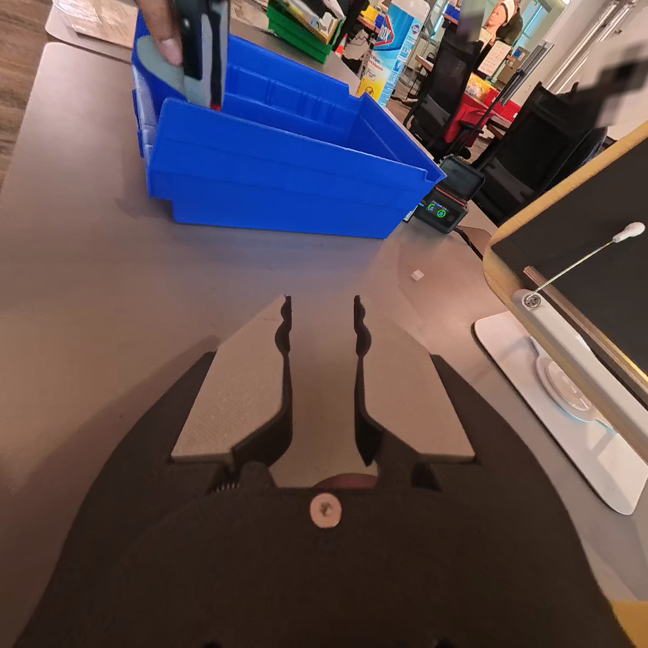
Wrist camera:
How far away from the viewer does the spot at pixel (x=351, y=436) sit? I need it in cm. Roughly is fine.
Estimated at 20 cm.
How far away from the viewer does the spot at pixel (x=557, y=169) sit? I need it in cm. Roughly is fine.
Estimated at 149 cm.
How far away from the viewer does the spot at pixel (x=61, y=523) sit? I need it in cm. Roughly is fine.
Estimated at 12 cm.
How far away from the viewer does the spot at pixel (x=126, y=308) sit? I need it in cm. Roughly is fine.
Estimated at 19 cm.
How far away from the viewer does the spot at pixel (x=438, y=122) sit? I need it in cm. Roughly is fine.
Estimated at 211 cm.
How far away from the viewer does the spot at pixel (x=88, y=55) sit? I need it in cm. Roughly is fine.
Estimated at 36 cm.
